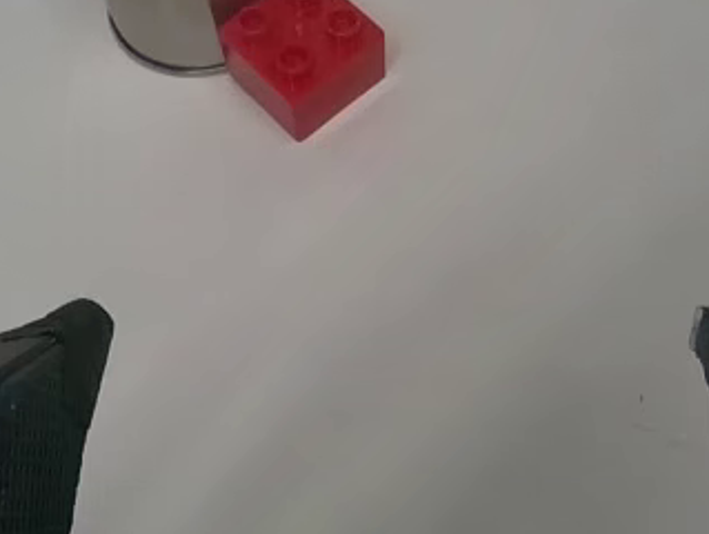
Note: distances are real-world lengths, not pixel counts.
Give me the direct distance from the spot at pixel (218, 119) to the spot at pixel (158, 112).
0.020 meters
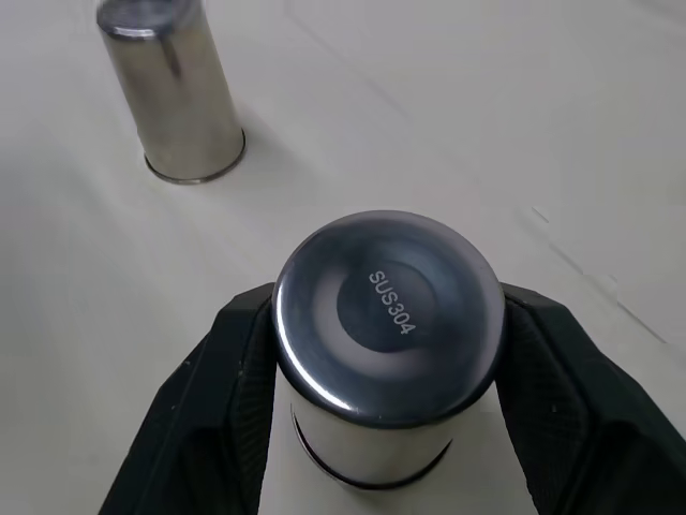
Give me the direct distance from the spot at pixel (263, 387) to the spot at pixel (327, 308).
0.019 meters
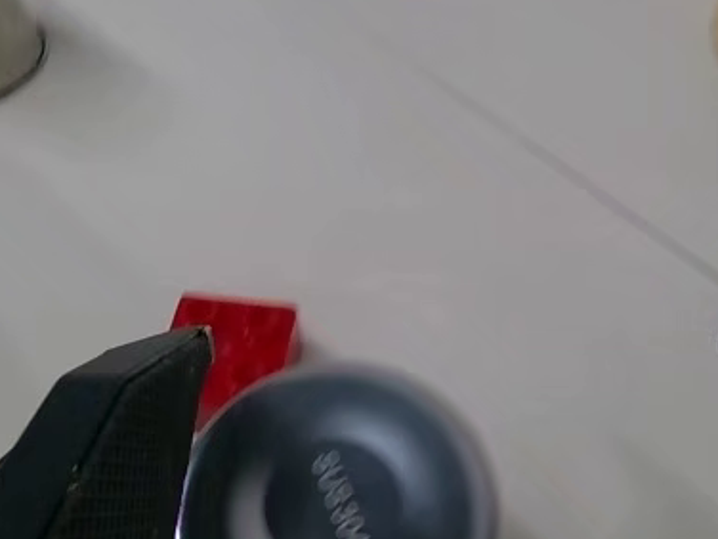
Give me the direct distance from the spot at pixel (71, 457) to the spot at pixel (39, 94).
0.290 meters
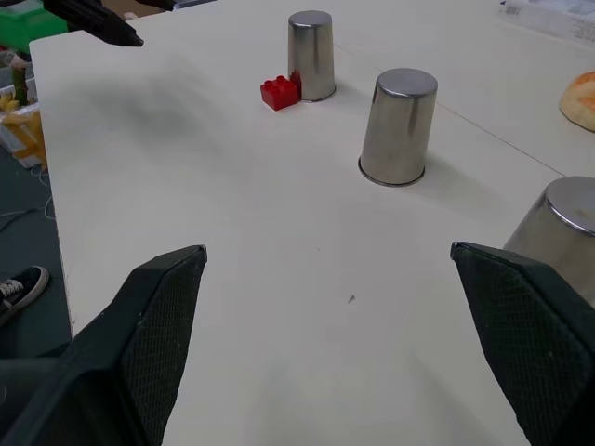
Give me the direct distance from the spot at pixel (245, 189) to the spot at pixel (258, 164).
0.033 meters
